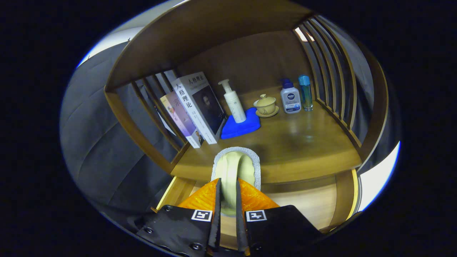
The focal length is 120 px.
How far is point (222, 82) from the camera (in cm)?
34.7
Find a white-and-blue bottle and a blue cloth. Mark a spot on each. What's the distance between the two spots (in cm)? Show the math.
White-and-blue bottle: at (289, 92), depth ≈ 31.3 cm
Blue cloth: at (234, 129), depth ≈ 38.3 cm
Difference across the image ≈ 22.0 cm
Depth difference = 38.3 - 31.3 = 7.0 cm
Distance = sqrt(difference across the image^2 + depth difference^2) = sqrt(22.0^2 + 7.0^2) = 23.1 cm
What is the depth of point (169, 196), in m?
0.281
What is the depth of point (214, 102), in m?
0.431
